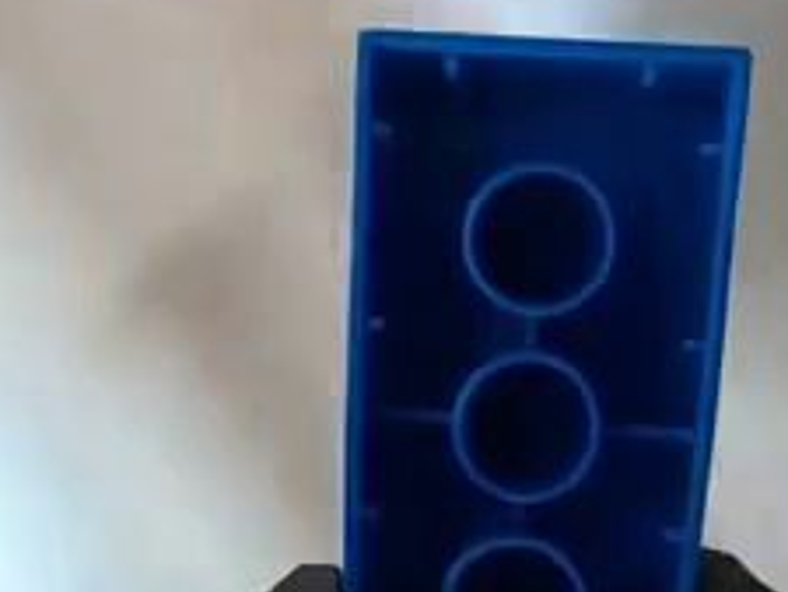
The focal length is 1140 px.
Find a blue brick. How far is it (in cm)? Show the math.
Location: (544, 148)
Opposite edges: (353, 408), (713, 424)
Size in the image = √((713 − 353)² + (424 − 408)²) = 360 px
Real size ≈ 3.0 cm
Depth = focal length × real size / size in the image = 1140 × 3.0 / 360 = 9.5 cm
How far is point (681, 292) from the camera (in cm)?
9.2
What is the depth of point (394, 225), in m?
0.094
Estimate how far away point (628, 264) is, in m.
0.092
